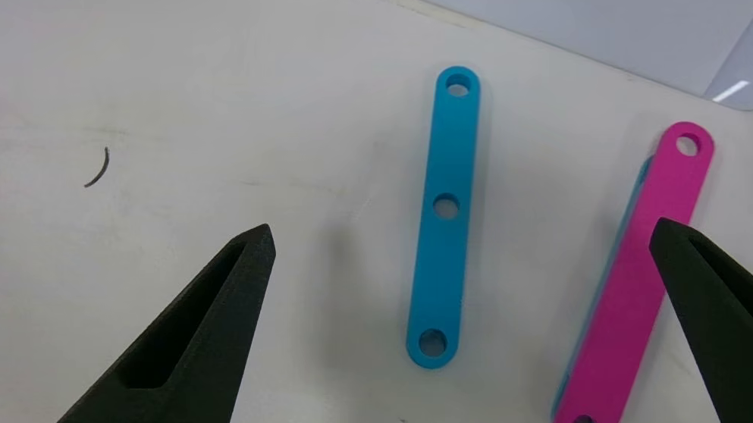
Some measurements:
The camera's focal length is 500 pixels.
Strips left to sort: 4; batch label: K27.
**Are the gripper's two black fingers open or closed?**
open

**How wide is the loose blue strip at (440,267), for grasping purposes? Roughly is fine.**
2 cm.

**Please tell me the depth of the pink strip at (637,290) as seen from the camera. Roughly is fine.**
17 cm.

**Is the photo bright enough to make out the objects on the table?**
Yes, the lighting is bright enough to see the objects clearly.

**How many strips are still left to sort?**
4 strips

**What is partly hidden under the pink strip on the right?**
another blue strip

